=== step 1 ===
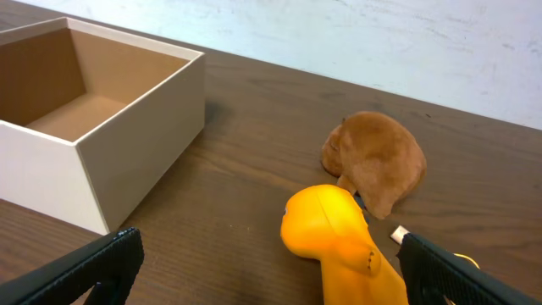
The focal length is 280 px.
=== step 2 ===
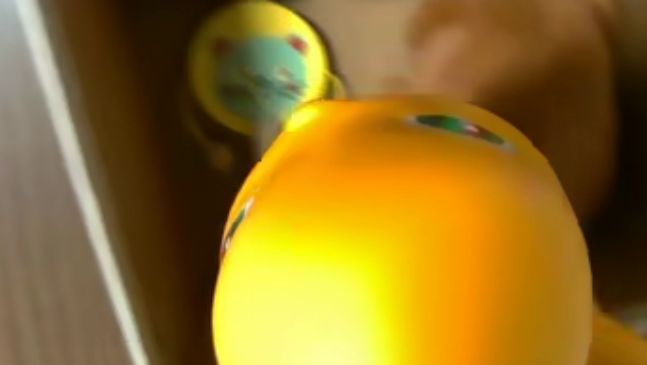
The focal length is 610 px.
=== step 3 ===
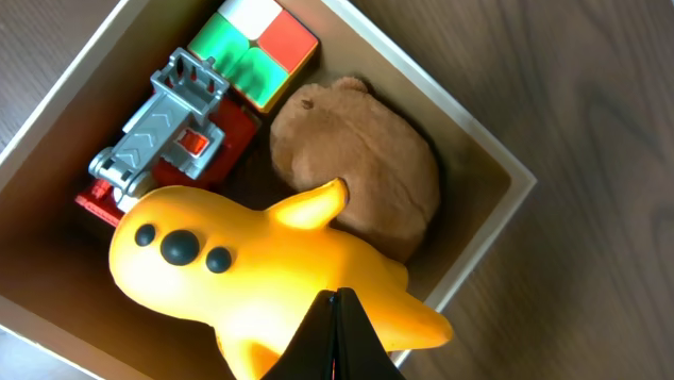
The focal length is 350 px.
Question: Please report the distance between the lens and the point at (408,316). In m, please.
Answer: 0.143 m

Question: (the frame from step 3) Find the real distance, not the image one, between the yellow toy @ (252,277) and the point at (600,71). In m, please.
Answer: 0.318 m

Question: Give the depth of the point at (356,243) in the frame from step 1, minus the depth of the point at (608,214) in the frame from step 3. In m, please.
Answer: -0.115 m

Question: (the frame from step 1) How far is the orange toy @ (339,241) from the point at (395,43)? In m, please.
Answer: 0.449 m

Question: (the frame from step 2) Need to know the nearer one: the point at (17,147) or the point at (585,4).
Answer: the point at (585,4)

